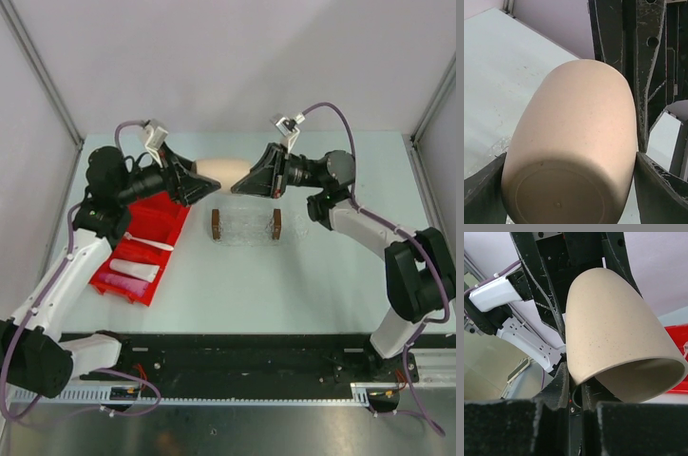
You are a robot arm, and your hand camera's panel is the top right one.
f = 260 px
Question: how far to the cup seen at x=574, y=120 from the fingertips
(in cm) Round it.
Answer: 4 centimeters

